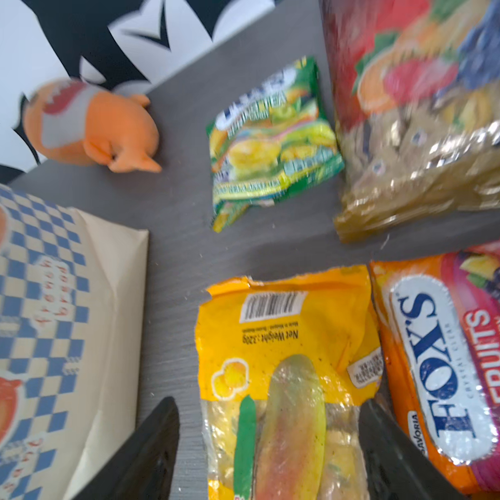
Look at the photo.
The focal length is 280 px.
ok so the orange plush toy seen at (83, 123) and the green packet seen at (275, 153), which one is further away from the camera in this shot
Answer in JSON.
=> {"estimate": "orange plush toy"}
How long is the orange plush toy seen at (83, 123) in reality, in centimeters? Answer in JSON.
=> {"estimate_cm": 16.6}
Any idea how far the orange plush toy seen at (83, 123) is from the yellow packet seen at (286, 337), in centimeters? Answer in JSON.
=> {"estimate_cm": 34.4}
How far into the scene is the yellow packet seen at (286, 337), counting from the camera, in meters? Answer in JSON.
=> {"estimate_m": 0.164}
